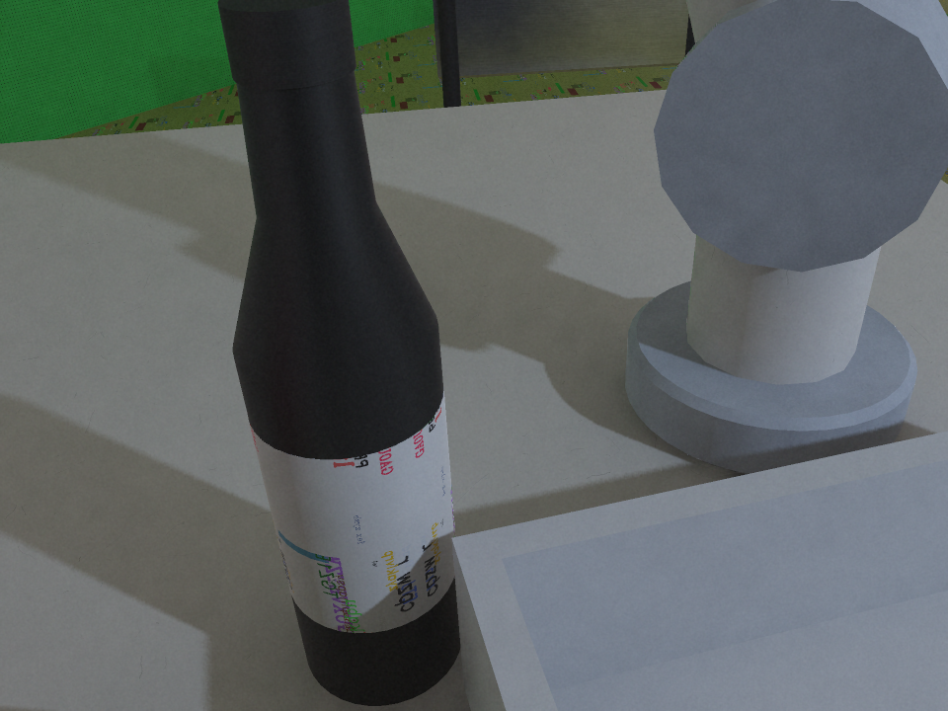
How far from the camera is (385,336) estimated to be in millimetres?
231

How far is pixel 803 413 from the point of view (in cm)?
37.6

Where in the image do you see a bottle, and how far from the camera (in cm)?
[340,367], 22.8 cm

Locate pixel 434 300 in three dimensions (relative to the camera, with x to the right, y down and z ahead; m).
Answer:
(-0.024, -0.034, 0.539)

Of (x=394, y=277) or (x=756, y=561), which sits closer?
(x=394, y=277)

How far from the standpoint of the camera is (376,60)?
141.41 inches

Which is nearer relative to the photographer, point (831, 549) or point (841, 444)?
point (831, 549)

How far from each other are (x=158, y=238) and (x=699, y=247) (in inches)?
16.12

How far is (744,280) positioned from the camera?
0.38 metres

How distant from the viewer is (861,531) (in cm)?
29.9

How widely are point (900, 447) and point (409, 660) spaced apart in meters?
0.18

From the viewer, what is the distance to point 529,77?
130.10 inches

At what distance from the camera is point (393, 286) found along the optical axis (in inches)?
9.15

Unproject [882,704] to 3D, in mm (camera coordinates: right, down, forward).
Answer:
(139, 119, 295)

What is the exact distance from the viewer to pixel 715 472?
39.8 cm

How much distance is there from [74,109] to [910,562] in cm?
320.8

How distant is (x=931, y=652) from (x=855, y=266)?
0.15 metres

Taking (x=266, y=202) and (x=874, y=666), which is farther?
(x=874, y=666)
